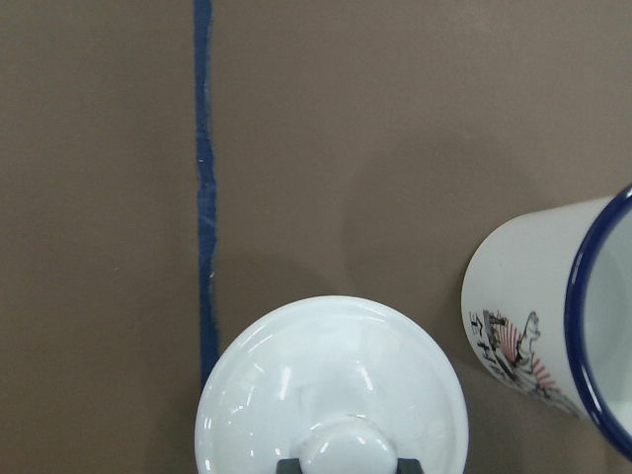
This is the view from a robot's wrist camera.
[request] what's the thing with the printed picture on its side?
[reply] an enamel-style mug
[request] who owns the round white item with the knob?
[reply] Can't tell who owns it from the photo.
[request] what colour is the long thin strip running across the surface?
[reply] blue
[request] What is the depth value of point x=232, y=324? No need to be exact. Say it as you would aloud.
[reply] two hundred twenty-seven millimetres
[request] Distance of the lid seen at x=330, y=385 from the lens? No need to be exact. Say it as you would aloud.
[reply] one hundred sixty-six millimetres
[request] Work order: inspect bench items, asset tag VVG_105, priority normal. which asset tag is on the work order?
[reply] The asset tag is VVG_105.
